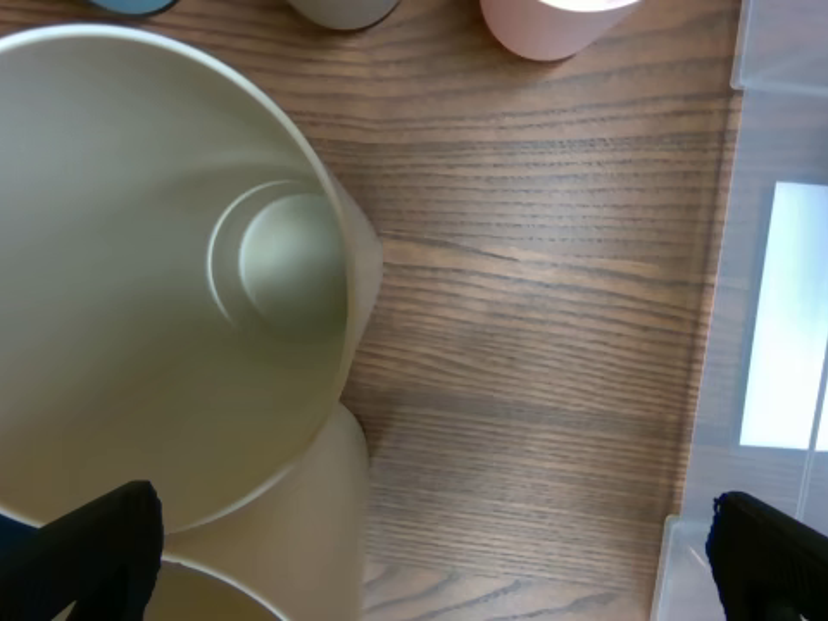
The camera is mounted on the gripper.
1. After a 9 inches push forward along its pointing axis, is the end effector still shy of the container at [823, 437]?
Options: No | Yes
No
2. After a 8 inches push forward along its pointing axis, is the end effector still shy of the beige tapered cup at [133, 247]?
Options: No | Yes
No
3. Across and up/down, how far is the beige tapered cup at [133, 247] from where the TCP is pointing?
Options: left 3.9 inches and up 0.5 inches | right 3.9 inches and up 0.5 inches
left 3.9 inches and up 0.5 inches
4. Q: lateral offset of the container at [823, 437] from the end effector's fingertips.
Options: left 7.3 inches | right 7.3 inches
right 7.3 inches
